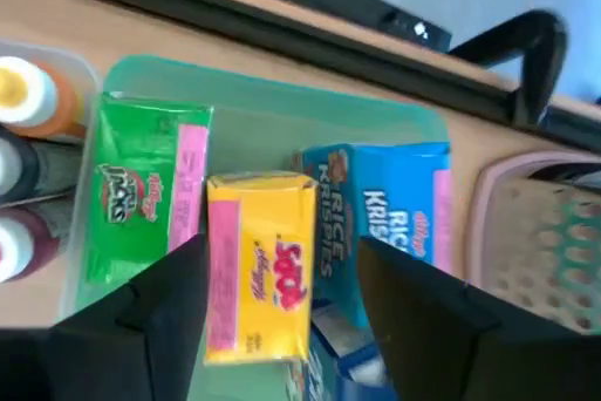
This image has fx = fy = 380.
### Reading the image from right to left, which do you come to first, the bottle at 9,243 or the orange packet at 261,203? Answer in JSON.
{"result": "the orange packet"}

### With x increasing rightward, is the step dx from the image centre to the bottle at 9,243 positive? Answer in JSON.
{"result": "no"}

